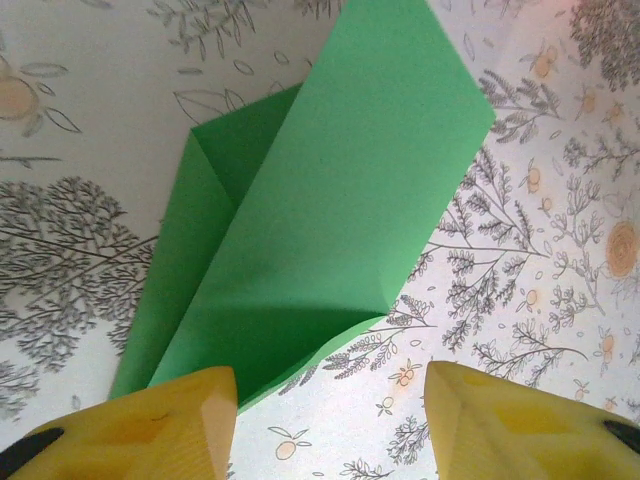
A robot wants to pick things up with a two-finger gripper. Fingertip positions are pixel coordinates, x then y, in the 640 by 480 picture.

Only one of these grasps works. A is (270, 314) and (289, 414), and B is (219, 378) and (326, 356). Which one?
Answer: A

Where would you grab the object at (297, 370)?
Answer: [[272, 298], [301, 422]]

